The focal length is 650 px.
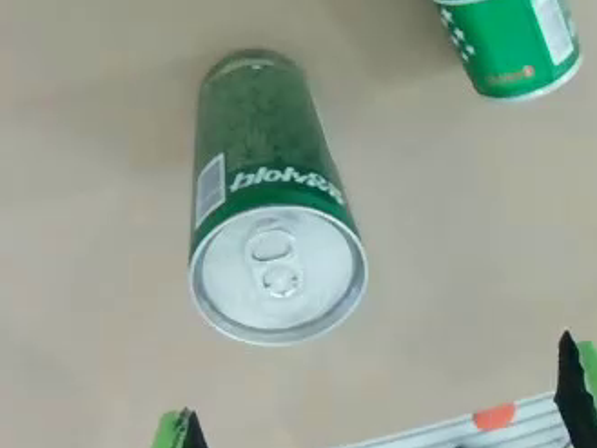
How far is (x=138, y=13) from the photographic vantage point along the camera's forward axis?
0.26m

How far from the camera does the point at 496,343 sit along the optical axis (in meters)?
0.40

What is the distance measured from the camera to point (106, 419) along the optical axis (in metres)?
0.41

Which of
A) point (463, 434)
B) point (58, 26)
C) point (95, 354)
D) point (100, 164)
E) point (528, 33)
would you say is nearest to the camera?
point (528, 33)

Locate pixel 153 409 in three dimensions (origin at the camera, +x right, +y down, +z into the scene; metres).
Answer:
(-0.094, 0.119, 0.404)

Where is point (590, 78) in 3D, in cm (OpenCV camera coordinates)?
(14.5, -7.3, 30.0)

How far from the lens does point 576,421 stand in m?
0.13

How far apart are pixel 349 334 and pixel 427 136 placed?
0.434ft

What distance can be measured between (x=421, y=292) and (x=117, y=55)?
210 millimetres

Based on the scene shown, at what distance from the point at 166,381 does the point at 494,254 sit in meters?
0.21

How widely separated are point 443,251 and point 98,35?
8.26 inches

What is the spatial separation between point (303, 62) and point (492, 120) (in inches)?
3.87

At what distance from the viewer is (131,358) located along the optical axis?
14.79 inches

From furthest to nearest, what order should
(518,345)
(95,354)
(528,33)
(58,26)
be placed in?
(518,345) > (95,354) > (58,26) > (528,33)

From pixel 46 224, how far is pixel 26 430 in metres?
0.18

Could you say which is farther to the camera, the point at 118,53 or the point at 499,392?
the point at 499,392

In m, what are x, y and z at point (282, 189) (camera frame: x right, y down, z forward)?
(-0.004, -0.009, 0.177)

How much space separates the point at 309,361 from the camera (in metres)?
0.39

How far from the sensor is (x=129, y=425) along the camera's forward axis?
0.41 m

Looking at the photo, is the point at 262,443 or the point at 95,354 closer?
the point at 95,354

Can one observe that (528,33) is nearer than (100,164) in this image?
Yes

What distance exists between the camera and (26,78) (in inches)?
10.79

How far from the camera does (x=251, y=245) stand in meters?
0.18
